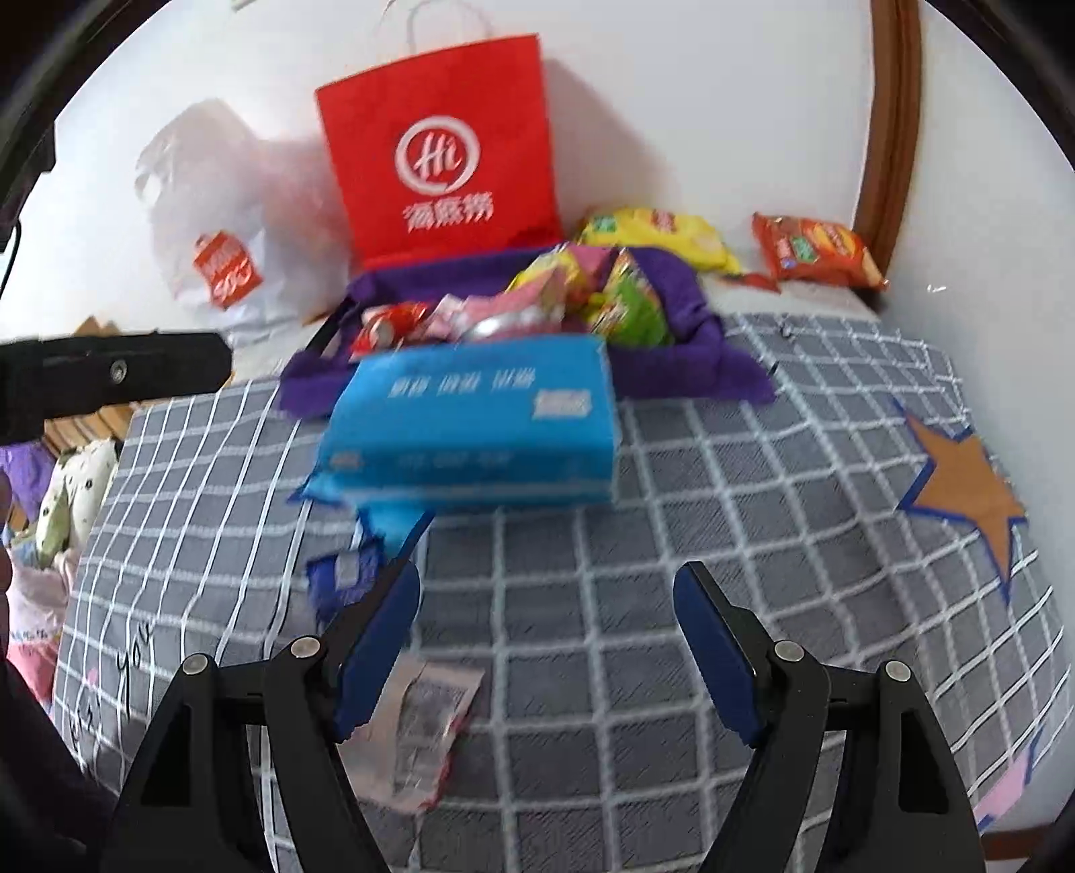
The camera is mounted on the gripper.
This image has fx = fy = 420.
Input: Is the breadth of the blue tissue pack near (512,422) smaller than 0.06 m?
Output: No.
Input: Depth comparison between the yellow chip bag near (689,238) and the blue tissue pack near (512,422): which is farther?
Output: The yellow chip bag.
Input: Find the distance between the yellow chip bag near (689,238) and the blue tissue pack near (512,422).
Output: About 14.0 in.
